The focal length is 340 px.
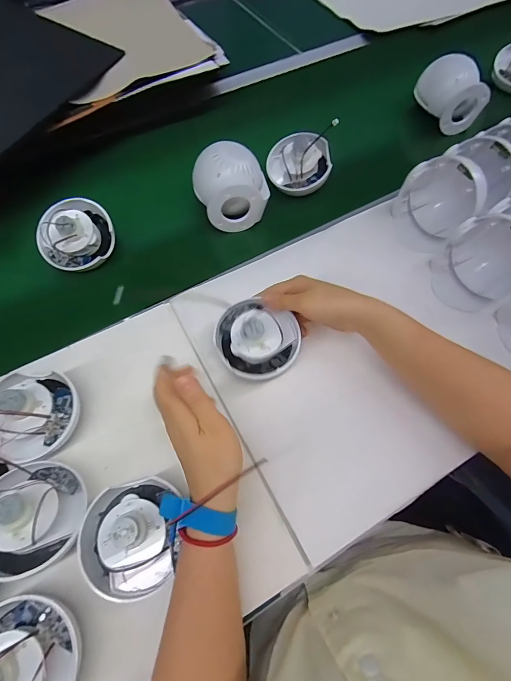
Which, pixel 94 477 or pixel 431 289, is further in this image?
pixel 431 289

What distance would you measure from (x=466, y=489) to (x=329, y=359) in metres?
0.424

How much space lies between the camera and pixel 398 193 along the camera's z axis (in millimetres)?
535

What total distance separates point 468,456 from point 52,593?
0.467 metres

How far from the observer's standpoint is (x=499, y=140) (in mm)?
479

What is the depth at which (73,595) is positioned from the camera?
13.72 inches

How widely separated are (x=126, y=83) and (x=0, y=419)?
621 millimetres

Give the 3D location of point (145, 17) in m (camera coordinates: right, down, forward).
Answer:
(-0.226, -0.661, 0.700)

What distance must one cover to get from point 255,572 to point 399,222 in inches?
21.14

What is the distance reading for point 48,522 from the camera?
33.6 cm

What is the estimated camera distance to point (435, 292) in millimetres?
521

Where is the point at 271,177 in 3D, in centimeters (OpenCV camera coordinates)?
(2.8, -28.1, 58.7)

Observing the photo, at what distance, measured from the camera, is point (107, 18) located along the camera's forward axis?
0.691 meters

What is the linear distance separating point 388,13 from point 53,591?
1.699m

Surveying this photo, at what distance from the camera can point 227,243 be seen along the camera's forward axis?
1.999ft

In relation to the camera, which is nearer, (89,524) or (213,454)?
(213,454)

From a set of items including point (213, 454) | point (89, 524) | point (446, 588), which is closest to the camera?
point (446, 588)

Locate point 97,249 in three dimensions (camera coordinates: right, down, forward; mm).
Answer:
(-239, -138, 519)

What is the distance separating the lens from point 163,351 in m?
0.463

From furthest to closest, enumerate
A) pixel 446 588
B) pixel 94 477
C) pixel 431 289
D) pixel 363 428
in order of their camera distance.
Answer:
pixel 431 289, pixel 363 428, pixel 94 477, pixel 446 588

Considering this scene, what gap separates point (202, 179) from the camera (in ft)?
1.689

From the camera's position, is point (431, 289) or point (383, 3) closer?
point (431, 289)

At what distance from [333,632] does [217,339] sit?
1.022 ft
